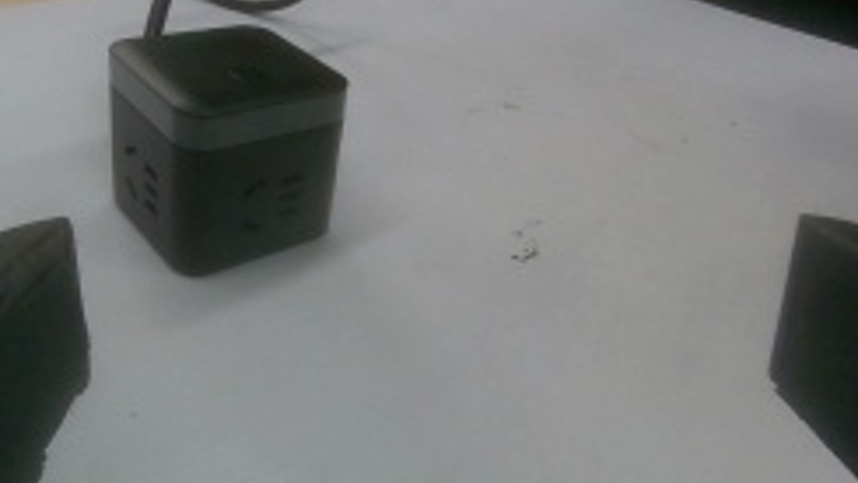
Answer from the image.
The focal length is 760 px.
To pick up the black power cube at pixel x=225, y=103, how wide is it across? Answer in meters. Approximately 0.072 m
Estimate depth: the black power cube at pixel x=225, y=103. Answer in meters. Approximately 0.213 m
